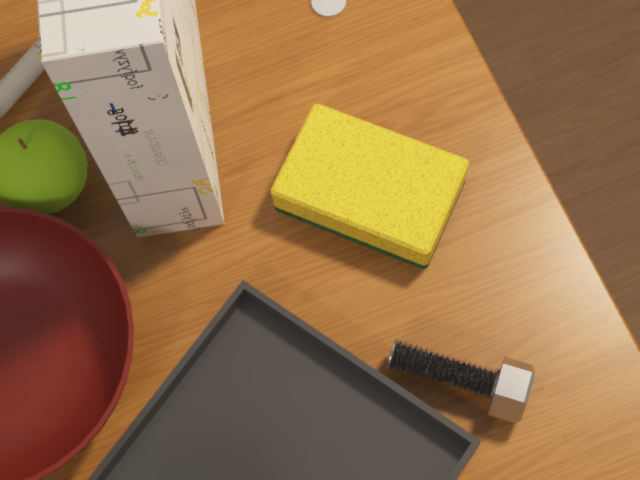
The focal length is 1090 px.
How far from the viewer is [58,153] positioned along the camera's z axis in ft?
2.149

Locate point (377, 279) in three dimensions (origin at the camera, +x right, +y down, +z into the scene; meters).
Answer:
(0.035, 0.024, 0.669)

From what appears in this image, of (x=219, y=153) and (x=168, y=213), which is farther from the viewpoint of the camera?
(x=219, y=153)

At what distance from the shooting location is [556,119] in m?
1.703

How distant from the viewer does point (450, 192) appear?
656mm

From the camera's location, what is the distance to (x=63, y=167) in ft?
2.152

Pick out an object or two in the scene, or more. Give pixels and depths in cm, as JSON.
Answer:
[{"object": "bolt", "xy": [496, 384], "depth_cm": 61.6}, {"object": "sponge", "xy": [369, 185], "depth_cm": 66.1}]

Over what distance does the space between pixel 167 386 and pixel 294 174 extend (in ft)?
0.489

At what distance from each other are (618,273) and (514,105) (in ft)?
1.032

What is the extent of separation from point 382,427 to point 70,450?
0.178 metres

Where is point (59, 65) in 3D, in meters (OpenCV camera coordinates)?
(-0.118, -0.079, 0.493)

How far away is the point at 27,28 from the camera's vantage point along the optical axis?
749 millimetres

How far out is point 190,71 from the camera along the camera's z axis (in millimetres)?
614

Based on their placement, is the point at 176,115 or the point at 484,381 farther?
the point at 484,381

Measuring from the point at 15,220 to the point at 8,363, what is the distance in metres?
0.086

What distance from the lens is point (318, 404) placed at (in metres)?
0.638

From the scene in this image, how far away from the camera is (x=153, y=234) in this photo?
685mm

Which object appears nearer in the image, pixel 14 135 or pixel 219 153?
pixel 14 135
